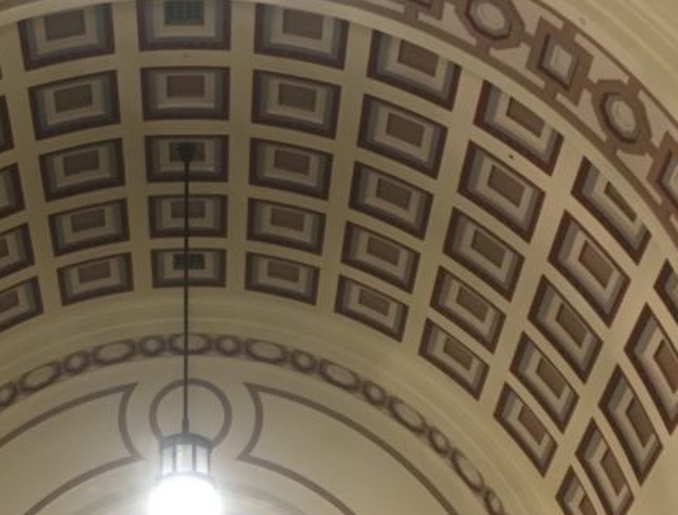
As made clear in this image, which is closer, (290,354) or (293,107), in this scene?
(293,107)

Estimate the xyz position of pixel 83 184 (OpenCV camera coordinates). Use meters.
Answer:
(-2.04, -0.58, 11.13)

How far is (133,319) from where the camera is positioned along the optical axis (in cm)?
1261

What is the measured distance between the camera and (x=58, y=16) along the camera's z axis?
371 inches

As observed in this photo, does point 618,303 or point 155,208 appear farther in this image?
point 155,208

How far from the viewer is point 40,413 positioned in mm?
12826

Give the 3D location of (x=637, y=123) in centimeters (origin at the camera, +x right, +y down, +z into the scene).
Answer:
(176, -80, 858)

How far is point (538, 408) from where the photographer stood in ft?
37.9

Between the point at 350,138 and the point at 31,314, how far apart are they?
11.8ft

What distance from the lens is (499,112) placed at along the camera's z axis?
9.62 metres

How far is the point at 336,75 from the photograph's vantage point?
999 centimetres

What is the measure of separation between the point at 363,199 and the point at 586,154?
8.05 ft

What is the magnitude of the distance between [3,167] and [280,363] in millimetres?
3633

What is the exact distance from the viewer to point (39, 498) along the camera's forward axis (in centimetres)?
1269

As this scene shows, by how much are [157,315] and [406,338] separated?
224cm

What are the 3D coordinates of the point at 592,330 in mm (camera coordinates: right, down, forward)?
(1768, 499, 10266)

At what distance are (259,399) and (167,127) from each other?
3404 mm

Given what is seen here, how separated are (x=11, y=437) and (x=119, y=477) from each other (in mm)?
1045

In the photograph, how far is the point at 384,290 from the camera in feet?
39.2

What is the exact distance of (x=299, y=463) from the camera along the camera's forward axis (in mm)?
13038

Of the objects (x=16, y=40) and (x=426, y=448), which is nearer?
(x=16, y=40)
